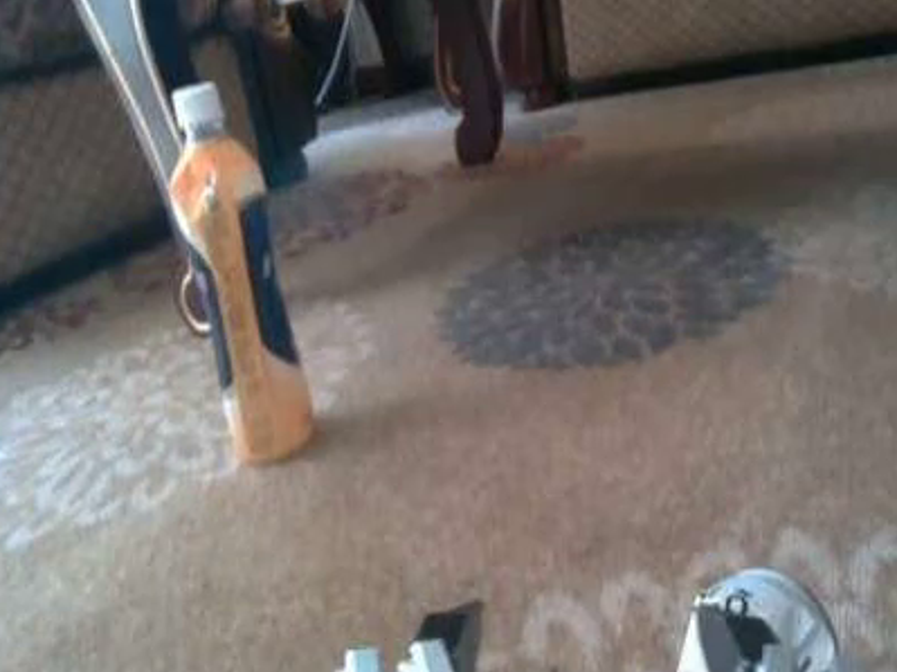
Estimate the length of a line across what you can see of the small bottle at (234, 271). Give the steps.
True span ≈ 5.4 cm
Edges: (197, 280), (272, 264)
Span in the image = sqrt((272 - 197)^2 + (280 - 264)^2) = 77 px
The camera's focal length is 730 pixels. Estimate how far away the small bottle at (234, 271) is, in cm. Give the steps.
Distance from the camera = focal length * true span / span in the image = 730 * 5.4 / 77 = 51.2 cm
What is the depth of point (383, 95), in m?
2.771
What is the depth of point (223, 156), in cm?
51.7
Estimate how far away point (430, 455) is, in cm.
53.9
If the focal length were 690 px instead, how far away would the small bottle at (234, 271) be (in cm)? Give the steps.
Distance from the camera = focal length * true span / span in the image = 690 * 5.4 / 77 = 48.4 cm
